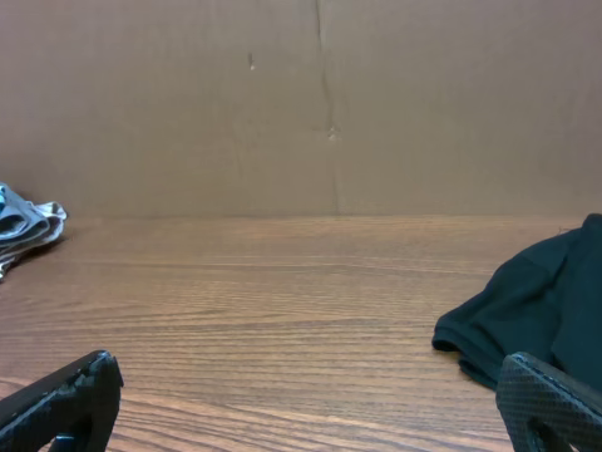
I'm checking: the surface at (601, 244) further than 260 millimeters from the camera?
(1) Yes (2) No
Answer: 1
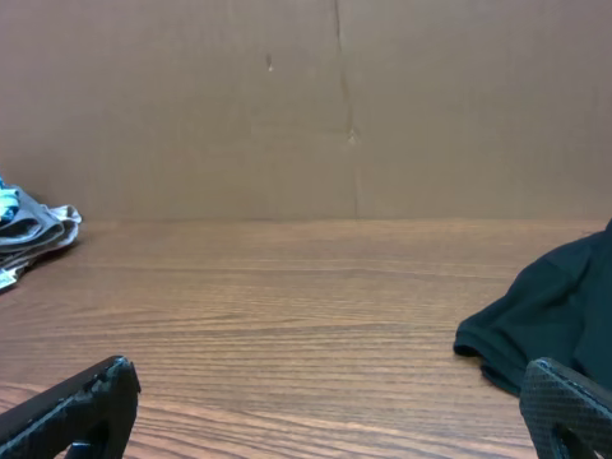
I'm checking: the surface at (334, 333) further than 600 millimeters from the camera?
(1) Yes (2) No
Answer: 2
